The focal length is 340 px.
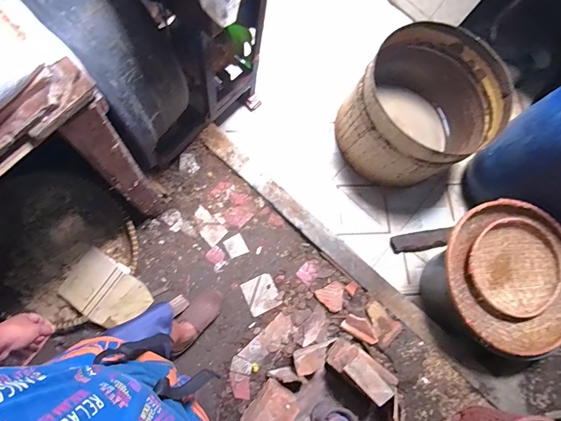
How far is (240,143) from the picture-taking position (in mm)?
1679

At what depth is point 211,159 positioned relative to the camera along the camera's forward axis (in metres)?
1.461

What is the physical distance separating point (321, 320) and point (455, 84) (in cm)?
119.5

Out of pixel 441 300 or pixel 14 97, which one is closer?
pixel 14 97

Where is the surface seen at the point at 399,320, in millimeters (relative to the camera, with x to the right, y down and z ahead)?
(475, 443, 1405)

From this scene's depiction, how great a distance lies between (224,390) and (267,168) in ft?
3.260

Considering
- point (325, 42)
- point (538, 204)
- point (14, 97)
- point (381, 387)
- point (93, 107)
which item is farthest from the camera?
point (325, 42)

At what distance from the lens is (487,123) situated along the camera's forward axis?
1528mm

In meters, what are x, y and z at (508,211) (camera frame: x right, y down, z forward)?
(0.862, 0.005, 1.362)

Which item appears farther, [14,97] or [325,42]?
[325,42]

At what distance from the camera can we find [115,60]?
85.1 centimetres

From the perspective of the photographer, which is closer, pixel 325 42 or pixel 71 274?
pixel 71 274

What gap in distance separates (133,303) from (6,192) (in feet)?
1.948

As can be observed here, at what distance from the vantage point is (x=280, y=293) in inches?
54.56

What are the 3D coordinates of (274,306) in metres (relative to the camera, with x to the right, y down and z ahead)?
(-0.028, 0.388, 1.368)

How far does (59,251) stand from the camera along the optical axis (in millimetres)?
1197

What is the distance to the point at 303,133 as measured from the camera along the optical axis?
5.688 feet

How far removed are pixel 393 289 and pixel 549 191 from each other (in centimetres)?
67.2

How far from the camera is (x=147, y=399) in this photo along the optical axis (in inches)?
14.62

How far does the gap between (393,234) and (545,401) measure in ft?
2.800

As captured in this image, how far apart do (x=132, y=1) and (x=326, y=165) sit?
1.097m

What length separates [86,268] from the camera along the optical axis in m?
1.208

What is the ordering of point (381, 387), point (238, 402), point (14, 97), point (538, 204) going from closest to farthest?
point (14, 97), point (381, 387), point (238, 402), point (538, 204)
